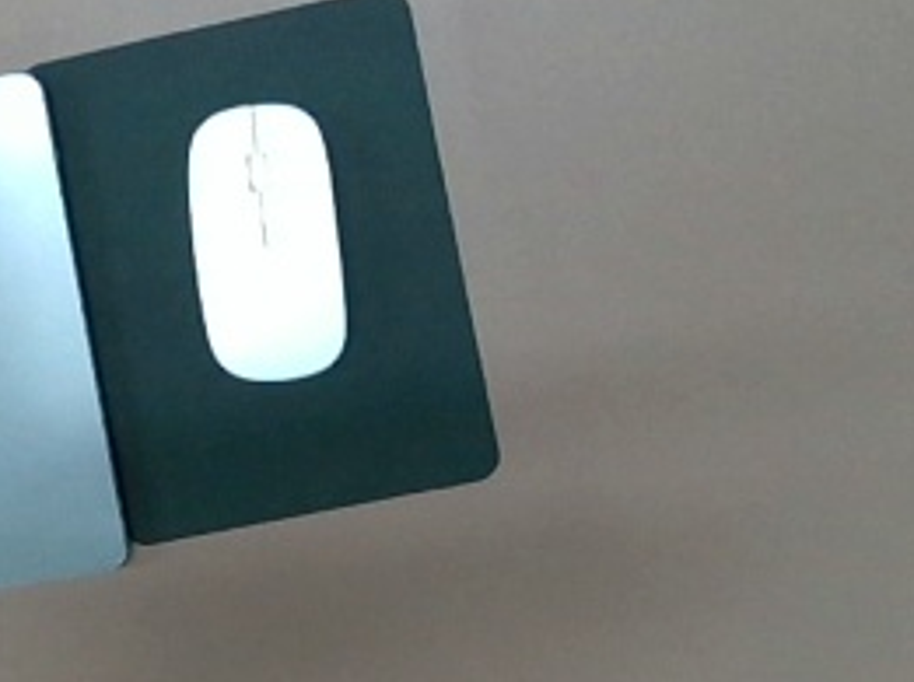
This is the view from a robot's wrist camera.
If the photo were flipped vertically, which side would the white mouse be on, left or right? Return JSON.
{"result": "left"}
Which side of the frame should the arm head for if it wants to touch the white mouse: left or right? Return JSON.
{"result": "left"}
